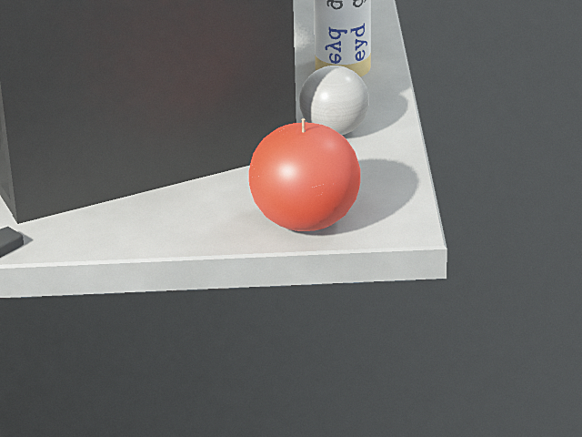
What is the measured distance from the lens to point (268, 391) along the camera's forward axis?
7.324ft

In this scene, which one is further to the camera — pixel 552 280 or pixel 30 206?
pixel 552 280

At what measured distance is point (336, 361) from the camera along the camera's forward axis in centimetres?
227.9

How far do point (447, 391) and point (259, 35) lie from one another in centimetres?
91.6

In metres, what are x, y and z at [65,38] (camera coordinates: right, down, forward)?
(-0.164, -0.130, 1.333)

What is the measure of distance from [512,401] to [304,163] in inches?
37.42

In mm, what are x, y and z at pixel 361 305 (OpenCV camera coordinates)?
(91, 113, 2381)

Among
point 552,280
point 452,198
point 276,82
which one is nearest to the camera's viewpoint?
point 276,82

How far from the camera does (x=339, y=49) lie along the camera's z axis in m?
1.561

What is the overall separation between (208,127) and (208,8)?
101 millimetres

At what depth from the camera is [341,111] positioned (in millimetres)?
1460

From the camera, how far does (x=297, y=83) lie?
5.164 ft

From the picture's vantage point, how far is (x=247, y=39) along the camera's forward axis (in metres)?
1.401

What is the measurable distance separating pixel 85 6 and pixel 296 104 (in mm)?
270

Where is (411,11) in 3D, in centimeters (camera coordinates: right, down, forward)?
(20.4, -35.1, 311.3)

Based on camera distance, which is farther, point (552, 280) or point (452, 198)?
point (452, 198)

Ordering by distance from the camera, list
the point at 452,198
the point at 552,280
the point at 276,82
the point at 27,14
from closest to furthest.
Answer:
the point at 27,14, the point at 276,82, the point at 552,280, the point at 452,198

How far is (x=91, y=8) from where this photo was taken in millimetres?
1331

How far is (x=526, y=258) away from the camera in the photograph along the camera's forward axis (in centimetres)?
246.6

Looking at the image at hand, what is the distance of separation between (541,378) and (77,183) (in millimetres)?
989

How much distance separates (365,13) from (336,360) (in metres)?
0.809

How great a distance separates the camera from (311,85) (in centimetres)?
146.8

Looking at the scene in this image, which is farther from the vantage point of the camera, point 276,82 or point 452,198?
point 452,198
